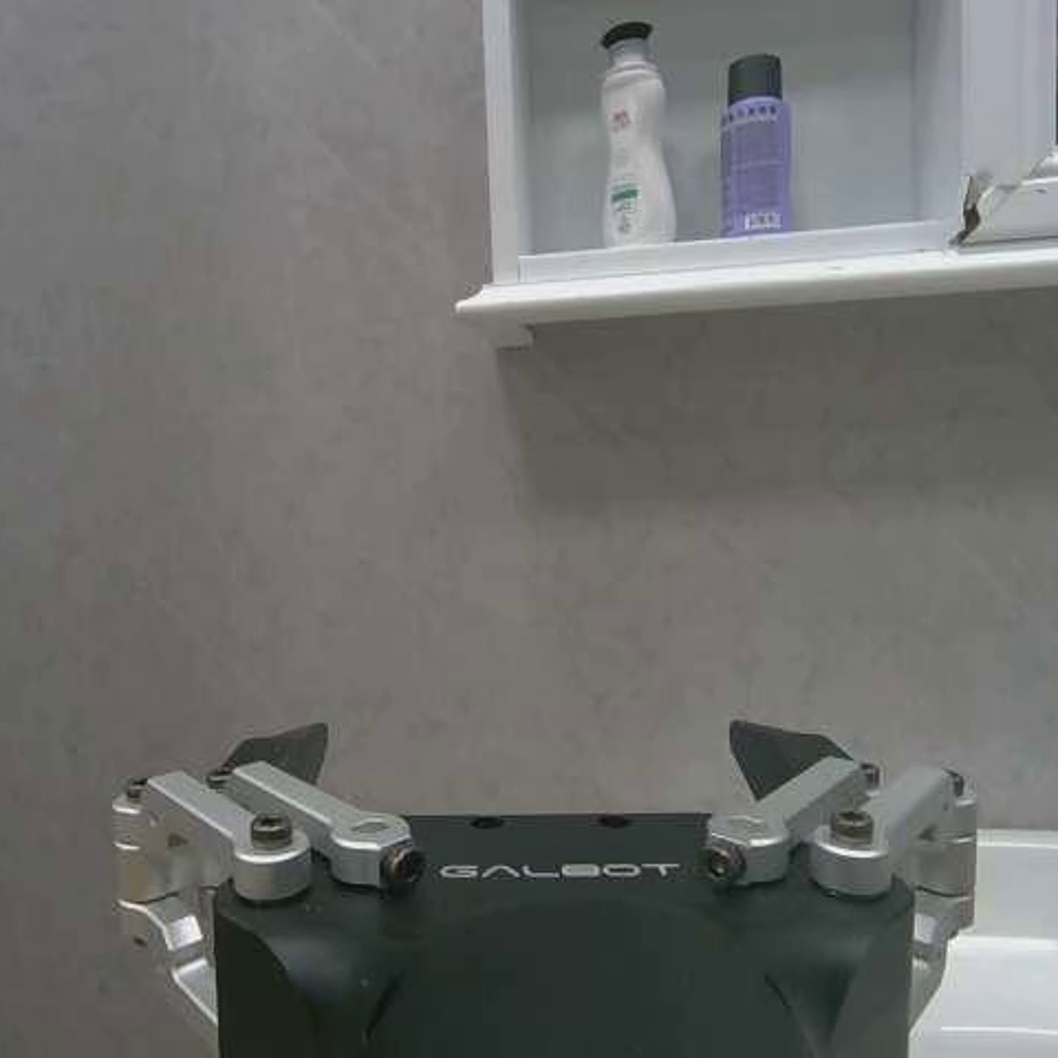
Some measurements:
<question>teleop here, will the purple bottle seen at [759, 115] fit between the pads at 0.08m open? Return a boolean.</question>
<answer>true</answer>
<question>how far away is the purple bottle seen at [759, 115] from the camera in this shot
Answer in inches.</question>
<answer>21.6in</answer>
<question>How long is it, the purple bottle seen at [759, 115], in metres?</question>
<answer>0.115m</answer>
